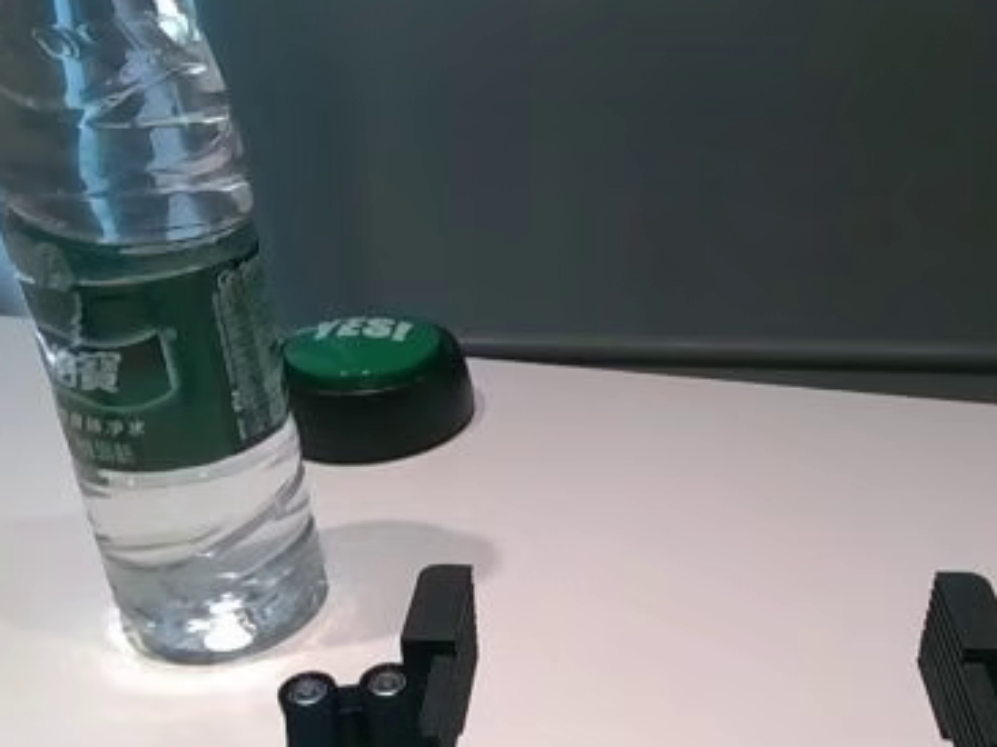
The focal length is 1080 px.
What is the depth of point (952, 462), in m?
0.417
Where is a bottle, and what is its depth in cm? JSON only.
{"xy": [99, 107], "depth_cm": 24.0}
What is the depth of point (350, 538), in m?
0.374
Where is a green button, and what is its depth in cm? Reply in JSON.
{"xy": [360, 353], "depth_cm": 42.0}
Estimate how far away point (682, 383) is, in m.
0.477
